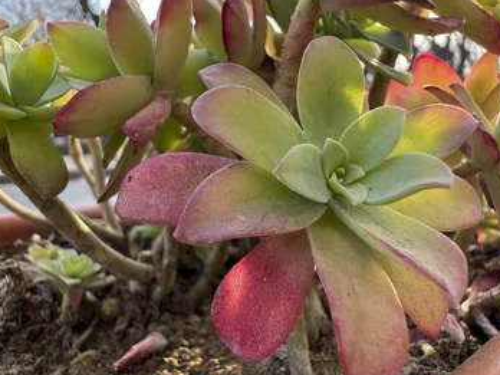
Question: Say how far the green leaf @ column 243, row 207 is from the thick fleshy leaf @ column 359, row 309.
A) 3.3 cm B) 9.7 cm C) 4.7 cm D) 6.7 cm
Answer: A

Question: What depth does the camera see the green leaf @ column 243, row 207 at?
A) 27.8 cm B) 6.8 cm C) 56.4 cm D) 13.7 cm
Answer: D

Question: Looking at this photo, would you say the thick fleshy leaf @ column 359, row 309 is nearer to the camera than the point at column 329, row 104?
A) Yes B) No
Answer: A

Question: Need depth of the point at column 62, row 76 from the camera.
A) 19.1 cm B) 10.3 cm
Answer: A

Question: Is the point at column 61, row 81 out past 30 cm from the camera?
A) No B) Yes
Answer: A

